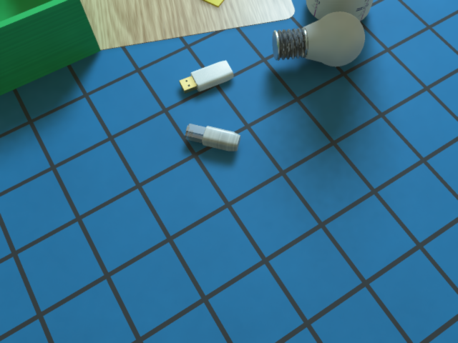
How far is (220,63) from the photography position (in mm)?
376

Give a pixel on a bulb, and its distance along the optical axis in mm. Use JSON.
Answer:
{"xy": [322, 40], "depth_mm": 353}

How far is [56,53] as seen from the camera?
1.216 feet

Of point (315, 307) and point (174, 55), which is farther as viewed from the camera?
point (174, 55)

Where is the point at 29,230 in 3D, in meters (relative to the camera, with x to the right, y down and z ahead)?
(-0.150, 0.044, 0.322)

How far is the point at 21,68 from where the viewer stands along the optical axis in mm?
364

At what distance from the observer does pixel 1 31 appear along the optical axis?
1.074 feet

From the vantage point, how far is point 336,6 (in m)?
0.379

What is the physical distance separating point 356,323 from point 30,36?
1.078ft

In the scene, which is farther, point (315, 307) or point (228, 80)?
point (228, 80)

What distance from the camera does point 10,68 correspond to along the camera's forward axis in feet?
1.173

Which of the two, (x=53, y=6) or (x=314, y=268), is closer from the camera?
(x=314, y=268)

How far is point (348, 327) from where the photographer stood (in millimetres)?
291

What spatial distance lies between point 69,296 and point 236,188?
0.144m

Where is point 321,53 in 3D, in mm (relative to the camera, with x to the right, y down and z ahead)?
(78, -99, 359)

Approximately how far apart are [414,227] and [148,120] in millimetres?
228

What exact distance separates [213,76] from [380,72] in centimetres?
14.9

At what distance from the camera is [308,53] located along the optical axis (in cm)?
36.2
